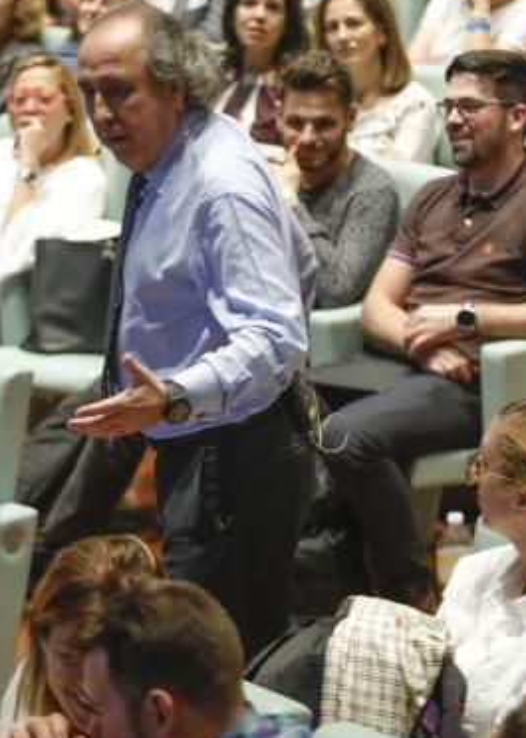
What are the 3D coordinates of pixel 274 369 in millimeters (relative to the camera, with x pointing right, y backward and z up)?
(14, -4919, -1)

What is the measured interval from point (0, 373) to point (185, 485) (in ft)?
2.93

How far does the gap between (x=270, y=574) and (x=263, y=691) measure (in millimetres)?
729

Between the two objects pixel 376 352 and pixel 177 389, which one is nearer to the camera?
pixel 177 389

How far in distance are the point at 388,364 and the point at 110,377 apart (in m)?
2.07

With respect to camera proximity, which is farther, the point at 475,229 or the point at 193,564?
the point at 475,229

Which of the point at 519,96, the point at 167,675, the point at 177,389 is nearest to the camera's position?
the point at 167,675

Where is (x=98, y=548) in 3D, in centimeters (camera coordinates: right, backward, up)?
(-17, -443, -19)

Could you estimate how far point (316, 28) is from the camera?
8590mm

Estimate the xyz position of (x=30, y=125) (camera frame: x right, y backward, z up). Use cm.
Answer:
(-45, -823, 47)

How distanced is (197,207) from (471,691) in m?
0.66

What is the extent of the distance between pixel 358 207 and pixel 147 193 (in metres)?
2.49

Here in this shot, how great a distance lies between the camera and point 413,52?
31.6 feet

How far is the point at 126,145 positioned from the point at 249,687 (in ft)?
2.50

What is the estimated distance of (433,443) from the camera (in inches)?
282

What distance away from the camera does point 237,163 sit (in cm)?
507

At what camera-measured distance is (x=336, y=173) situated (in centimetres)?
763

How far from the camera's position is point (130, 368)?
4.72 m

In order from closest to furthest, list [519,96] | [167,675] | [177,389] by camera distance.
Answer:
[167,675] → [177,389] → [519,96]

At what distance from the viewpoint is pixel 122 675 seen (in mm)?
3672

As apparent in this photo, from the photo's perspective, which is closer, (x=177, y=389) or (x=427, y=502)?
(x=177, y=389)

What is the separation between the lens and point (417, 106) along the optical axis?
8465 mm

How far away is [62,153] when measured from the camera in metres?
8.33
